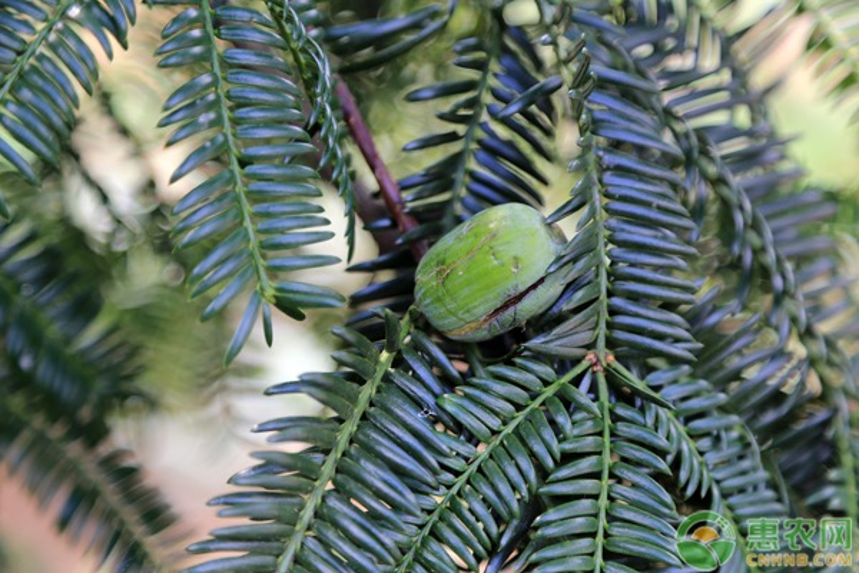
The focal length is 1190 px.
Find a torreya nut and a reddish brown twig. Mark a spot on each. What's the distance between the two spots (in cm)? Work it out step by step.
Torreya nut: pixel (490, 274), depth ≈ 20.4 cm
Reddish brown twig: pixel (378, 166), depth ≈ 23.3 cm
Offset in the image plane ≈ 3.0 cm
Depth offset = 23.3 - 20.4 = 2.9 cm
Distance = √(offset in the image plane² + depth offset²) = √(3.0² + 2.9²) = 4.2 cm
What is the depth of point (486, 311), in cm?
20.7
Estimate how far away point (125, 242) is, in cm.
30.8
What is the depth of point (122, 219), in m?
0.298
